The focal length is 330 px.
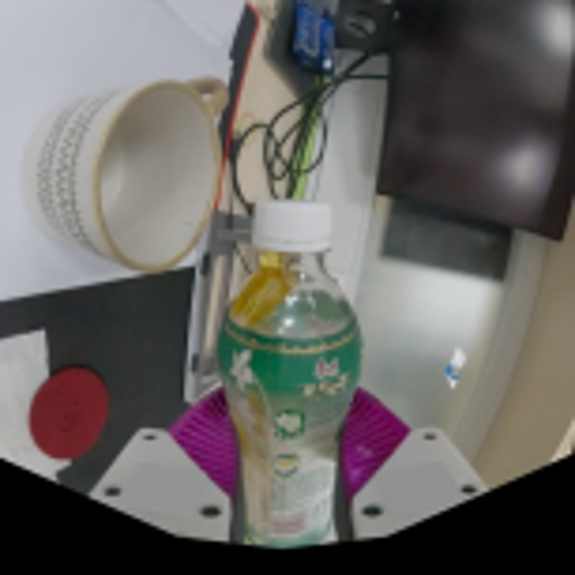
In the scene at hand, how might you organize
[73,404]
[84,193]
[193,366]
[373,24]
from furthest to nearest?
[373,24]
[193,366]
[73,404]
[84,193]

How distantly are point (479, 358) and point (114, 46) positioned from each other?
63.3cm

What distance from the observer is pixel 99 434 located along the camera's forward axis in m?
0.229

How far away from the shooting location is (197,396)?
37.8 cm

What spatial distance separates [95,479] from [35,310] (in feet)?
0.613

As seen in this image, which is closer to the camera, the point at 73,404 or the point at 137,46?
the point at 137,46

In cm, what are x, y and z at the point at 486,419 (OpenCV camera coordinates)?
(36.5, 25.5, 48.8)

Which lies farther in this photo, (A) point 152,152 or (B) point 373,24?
(B) point 373,24

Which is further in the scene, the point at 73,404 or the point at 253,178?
the point at 253,178

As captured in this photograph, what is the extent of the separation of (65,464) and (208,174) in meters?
0.256

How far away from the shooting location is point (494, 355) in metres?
0.479

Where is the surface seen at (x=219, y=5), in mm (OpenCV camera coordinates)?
(-63, -259, 216)

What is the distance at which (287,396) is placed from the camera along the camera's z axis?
10.2 cm

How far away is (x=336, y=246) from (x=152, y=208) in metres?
0.377

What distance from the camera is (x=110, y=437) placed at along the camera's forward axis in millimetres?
250

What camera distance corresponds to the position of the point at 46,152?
0.103 meters

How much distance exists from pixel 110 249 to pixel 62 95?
0.359 ft

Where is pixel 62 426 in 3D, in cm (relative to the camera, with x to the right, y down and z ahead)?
(-16.8, 11.2, 18.7)

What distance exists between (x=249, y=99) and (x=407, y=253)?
0.341 metres

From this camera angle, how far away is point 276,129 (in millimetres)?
424

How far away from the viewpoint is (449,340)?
20.06 inches

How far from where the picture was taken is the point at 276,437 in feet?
0.361

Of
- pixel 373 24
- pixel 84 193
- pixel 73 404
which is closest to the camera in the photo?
pixel 84 193
